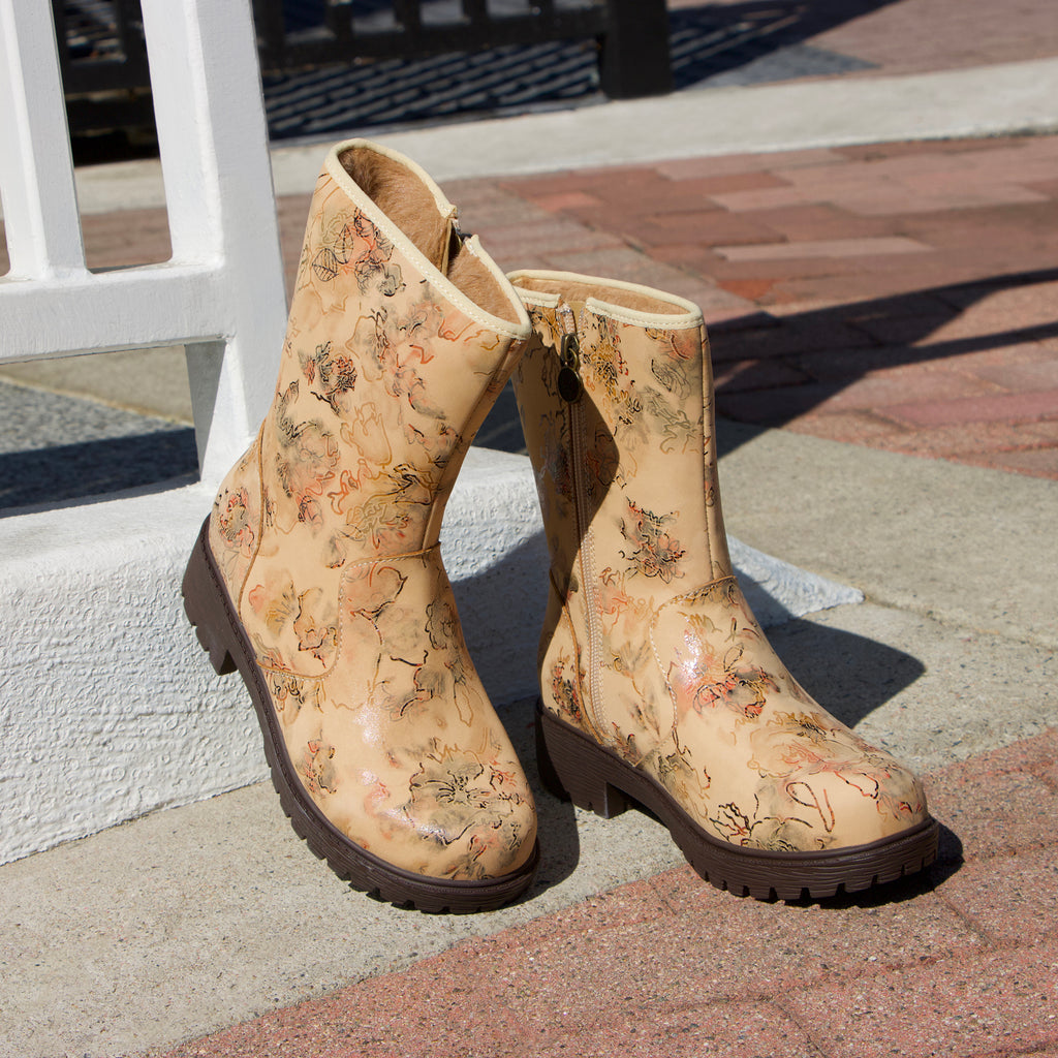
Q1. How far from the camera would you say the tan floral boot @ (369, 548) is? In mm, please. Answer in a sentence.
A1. In camera coordinates, the tan floral boot @ (369, 548) has a depth of 777 millimeters.

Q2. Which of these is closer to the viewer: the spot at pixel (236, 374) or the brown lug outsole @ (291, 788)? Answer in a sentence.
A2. Of the spot at pixel (236, 374) and the brown lug outsole @ (291, 788), the lower depth value goes to the brown lug outsole @ (291, 788).

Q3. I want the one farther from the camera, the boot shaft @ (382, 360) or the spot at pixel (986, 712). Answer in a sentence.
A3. Between the spot at pixel (986, 712) and the boot shaft @ (382, 360), the one that lies farther from the camera is the spot at pixel (986, 712).

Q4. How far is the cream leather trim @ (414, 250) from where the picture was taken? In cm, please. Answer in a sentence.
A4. The estimated depth of the cream leather trim @ (414, 250) from the camera is 74.3 centimeters.

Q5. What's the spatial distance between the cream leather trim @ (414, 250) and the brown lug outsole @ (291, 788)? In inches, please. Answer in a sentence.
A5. Measured point to point, the cream leather trim @ (414, 250) and the brown lug outsole @ (291, 788) are 8.9 inches apart.

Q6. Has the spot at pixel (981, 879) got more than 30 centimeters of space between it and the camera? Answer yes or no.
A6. Yes

